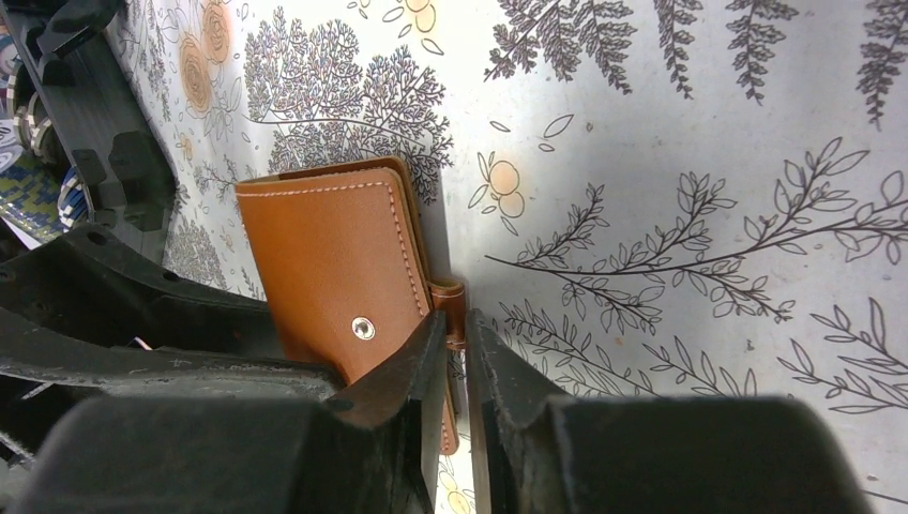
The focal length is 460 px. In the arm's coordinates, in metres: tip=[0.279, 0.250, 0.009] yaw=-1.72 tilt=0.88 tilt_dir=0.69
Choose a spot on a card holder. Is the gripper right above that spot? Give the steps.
Card holder: pixel (329, 216)
Going straight down, the gripper lands at: (459, 317)
Error right in the picture ≈ -0.032 m
Error up in the picture ≈ 0.033 m
Picture right, in the arm's axes = (cos(yaw), sin(yaw)) = (cos(-1.72), sin(-1.72)) = (-0.149, -0.989)
Picture up, in the arm's axes = (-sin(yaw), cos(yaw)) = (0.989, -0.149)
Move = error right * picture right + error up * picture up = -0.032 * (-0.149, -0.989) + 0.033 * (0.989, -0.149) = (0.037, 0.027) m
Goal = tip + move = (0.279, 0.250) + (0.037, 0.027) = (0.316, 0.277) m
Distance to move = sqrt(0.037^2 + 0.027^2) = 0.046 m
Lined up (within 0.02 m)? 0.046 >= 0.02, so no
